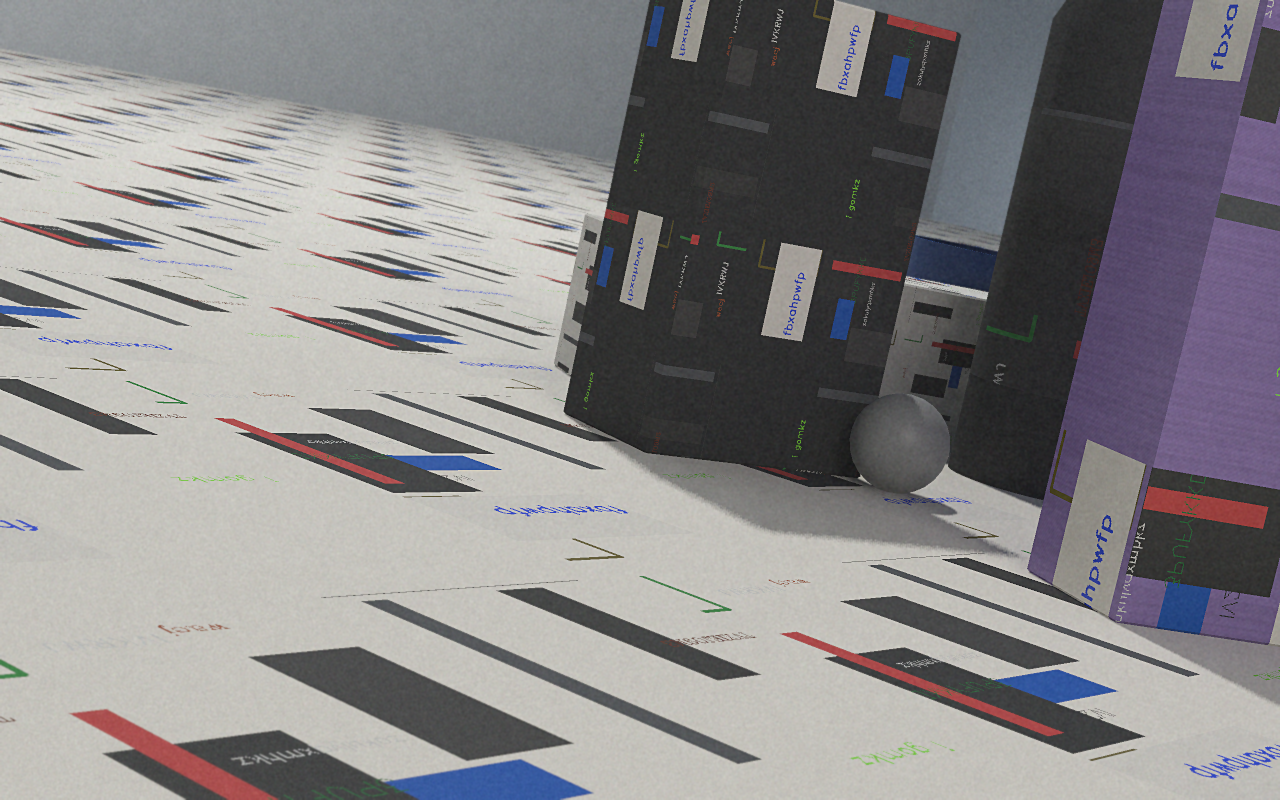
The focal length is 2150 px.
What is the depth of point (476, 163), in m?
3.040
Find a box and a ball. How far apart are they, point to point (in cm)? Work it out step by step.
Box: pixel (759, 229), depth ~ 75.2 cm
Ball: pixel (899, 443), depth ~ 76.1 cm
Offset in the image plane ~ 9.0 cm
Depth offset = 76.1 - 75.2 = 0.9 cm
Straight-line distance = sqrt(offset in the image plane**2 + depth offset**2) = sqrt(9.0**2 + 0.9**2) = 9.0 cm
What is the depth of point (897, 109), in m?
0.770
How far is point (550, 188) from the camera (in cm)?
273.8
